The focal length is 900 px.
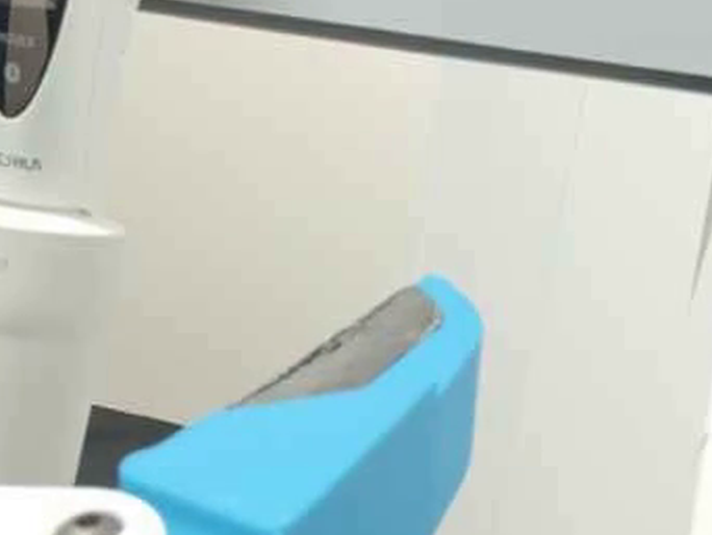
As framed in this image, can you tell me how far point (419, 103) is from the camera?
3.128 ft

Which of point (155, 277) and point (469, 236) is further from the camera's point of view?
point (155, 277)

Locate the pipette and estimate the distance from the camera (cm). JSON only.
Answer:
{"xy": [15, 336], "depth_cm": 17.5}

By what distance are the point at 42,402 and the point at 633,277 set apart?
186mm

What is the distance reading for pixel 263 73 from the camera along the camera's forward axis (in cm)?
98.7

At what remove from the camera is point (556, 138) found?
13.56 inches

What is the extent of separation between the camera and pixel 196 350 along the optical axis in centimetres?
106.8

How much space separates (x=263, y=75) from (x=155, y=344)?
34.1 centimetres

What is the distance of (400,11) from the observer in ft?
0.615

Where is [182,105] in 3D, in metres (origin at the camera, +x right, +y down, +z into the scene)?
(-0.195, -0.183, 1.016)

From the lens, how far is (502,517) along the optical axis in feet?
1.187

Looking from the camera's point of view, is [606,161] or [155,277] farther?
[155,277]

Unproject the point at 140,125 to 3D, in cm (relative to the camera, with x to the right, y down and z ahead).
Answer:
(-24.5, -16.2, 103.3)

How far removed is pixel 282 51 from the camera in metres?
0.978

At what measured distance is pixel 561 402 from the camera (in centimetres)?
32.7

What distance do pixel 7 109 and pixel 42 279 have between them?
0.033 meters

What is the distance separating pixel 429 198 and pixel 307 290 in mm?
564

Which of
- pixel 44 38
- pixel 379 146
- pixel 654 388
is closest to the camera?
pixel 44 38
